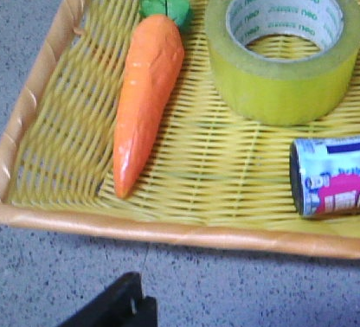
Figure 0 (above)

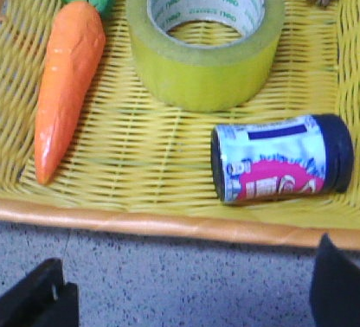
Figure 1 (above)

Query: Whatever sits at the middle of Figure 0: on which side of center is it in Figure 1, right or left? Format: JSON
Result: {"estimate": "left"}
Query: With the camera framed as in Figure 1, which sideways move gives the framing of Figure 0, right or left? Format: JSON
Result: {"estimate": "left"}
